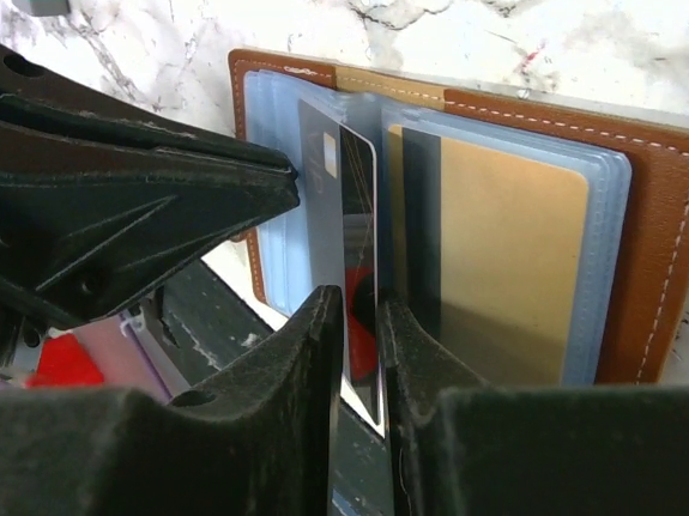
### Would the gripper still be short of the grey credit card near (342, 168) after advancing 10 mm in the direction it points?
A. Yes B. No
A

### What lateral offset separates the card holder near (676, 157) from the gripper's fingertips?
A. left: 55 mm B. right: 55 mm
B

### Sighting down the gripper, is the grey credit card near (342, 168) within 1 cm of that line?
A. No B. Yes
A

